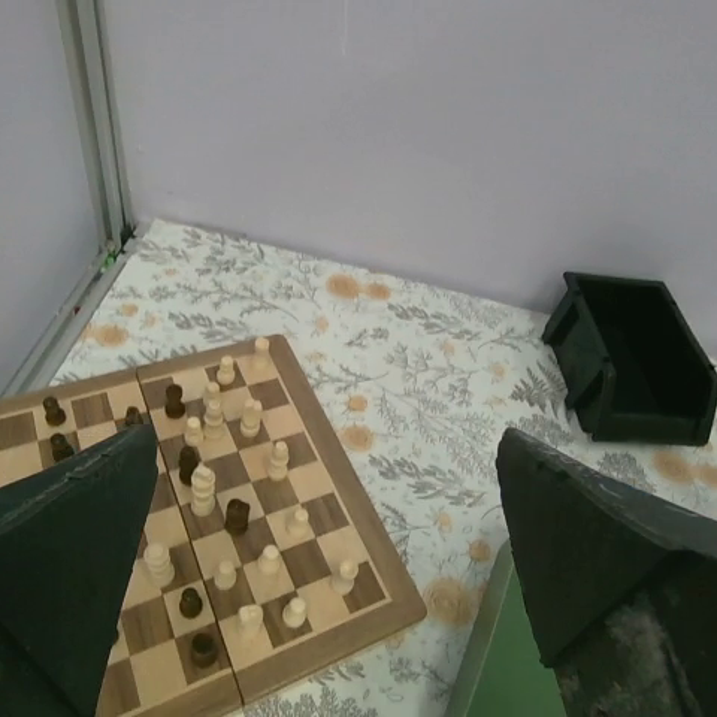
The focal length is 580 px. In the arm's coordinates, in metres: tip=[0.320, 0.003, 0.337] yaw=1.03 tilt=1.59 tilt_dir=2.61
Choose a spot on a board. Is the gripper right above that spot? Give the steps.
Board: at (12, 433)
Going straight down, the gripper lands at: (254, 698)
Offset right in the picture ≈ -0.211 m
Offset up in the picture ≈ 0.177 m
Picture right, in the arm's axes = (cos(yaw), sin(yaw)) = (cos(1.03), sin(1.03)) = (0.515, 0.857)
Picture up, in the arm's axes = (-sin(yaw), cos(yaw)) = (-0.857, 0.515)
Move = offset right × picture right + offset up × picture up = -0.211 × (0.515, 0.857) + 0.177 × (-0.857, 0.515) = (-0.260, -0.090) m
Target = tip + move = (0.320, 0.003) + (-0.260, -0.090) = (0.060, -0.087) m
Distance to move = √((-0.260)² + (-0.090)²) = 0.275 m
Lined up (within 0.02 m)? 0.275 ≥ 0.02, so no
